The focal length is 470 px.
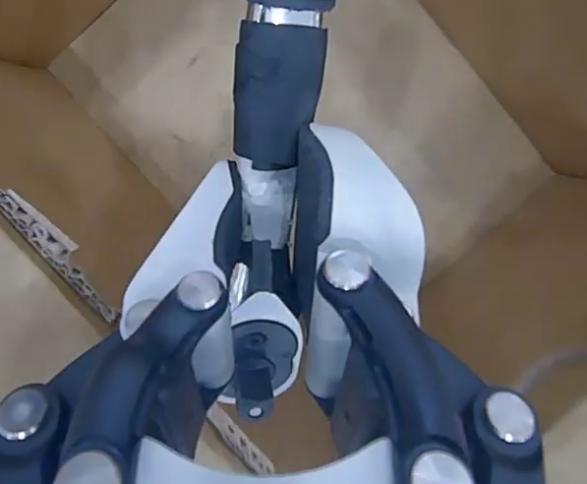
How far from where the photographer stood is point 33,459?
0.071 meters

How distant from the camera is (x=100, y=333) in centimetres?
17.7

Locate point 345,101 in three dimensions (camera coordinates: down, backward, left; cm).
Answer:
(-8.8, -31.3, -3.3)

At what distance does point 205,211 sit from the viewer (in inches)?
4.24

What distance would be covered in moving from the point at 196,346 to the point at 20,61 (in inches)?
10.33

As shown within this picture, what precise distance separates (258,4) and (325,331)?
2.65 inches

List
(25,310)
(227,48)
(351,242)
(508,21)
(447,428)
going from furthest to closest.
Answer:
(227,48), (508,21), (25,310), (351,242), (447,428)

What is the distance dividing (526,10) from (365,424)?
0.218 m

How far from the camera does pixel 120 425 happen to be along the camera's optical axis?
0.230 ft

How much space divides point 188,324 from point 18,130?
17.8 cm

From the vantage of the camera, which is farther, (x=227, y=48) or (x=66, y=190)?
(x=227, y=48)

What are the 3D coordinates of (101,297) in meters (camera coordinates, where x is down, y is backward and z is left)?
(0.023, -0.181, 0.072)

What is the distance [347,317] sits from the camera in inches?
3.38

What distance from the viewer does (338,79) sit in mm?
308

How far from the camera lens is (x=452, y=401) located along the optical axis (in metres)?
0.073

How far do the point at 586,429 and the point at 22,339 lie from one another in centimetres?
22.0

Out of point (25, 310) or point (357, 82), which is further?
point (357, 82)

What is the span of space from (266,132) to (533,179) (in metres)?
0.285

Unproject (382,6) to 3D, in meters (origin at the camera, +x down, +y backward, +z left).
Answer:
(-0.150, -0.296, -0.059)

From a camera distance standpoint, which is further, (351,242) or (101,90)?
(101,90)

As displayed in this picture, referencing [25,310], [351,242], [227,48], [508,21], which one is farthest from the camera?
[227,48]

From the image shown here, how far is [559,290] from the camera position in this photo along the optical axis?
254 millimetres

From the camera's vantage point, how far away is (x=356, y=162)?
10.4 centimetres
